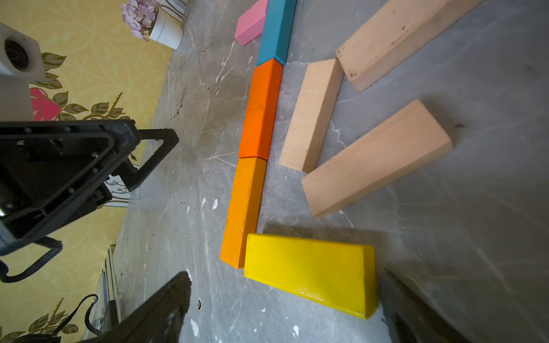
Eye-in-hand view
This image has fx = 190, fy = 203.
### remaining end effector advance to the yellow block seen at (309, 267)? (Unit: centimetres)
1.5 cm

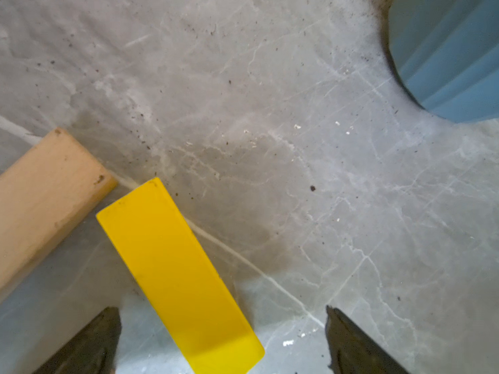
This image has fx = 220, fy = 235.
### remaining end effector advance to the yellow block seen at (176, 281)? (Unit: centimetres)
0.9 cm

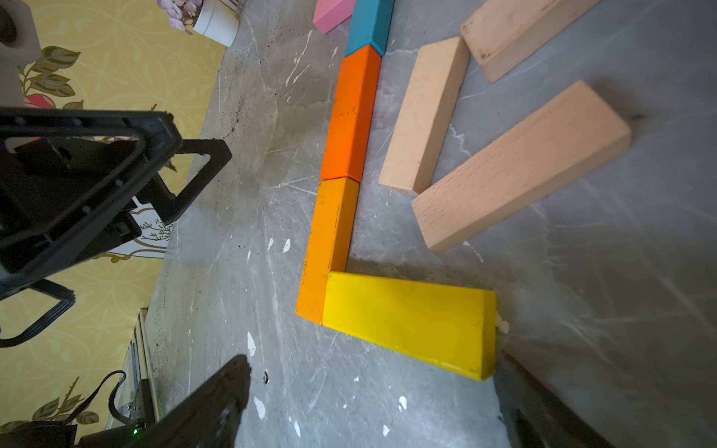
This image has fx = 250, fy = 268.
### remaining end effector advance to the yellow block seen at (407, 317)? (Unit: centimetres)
2.2 cm

